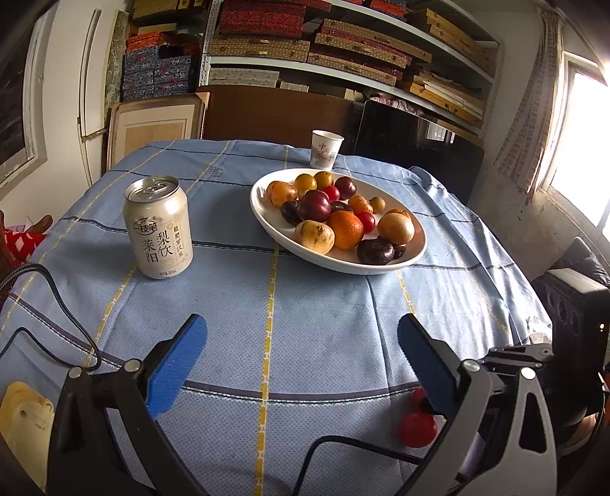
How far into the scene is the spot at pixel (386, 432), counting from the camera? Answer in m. Approximately 0.135m.
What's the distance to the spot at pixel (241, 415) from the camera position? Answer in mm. The depth is 134mm.
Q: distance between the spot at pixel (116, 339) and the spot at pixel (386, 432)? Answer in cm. Best guess: 23.9cm.
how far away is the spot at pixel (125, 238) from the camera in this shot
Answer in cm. Maybe 23.8cm.
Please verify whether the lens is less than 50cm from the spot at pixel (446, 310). yes
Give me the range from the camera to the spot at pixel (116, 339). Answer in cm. Somewhere near 14.7cm.
